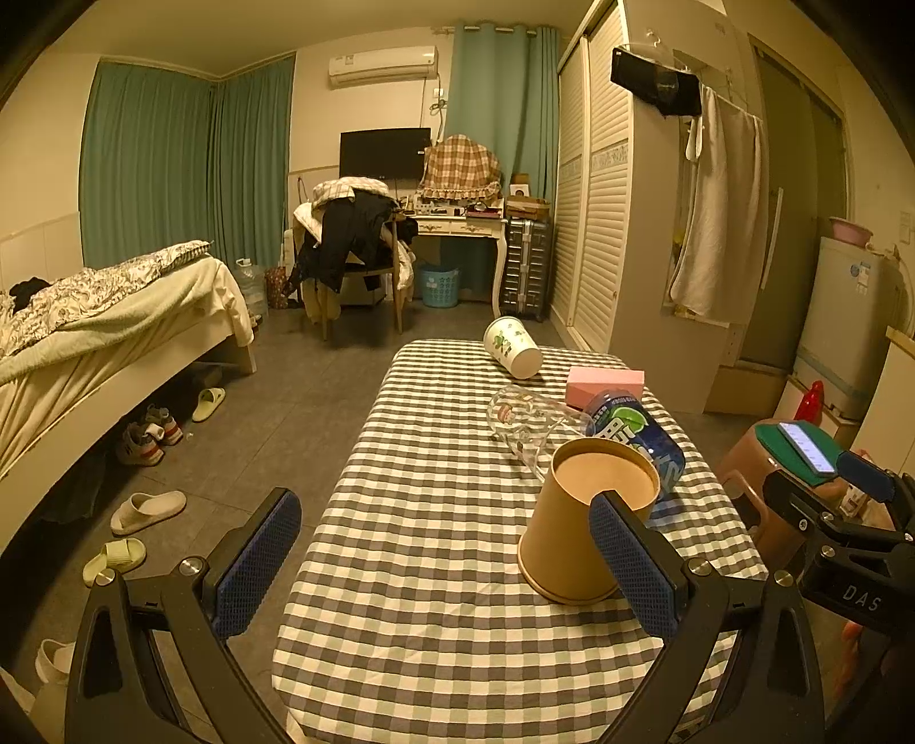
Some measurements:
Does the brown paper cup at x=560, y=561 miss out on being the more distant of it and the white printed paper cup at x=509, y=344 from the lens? Yes.
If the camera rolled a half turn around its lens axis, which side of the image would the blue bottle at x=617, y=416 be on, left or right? Left.
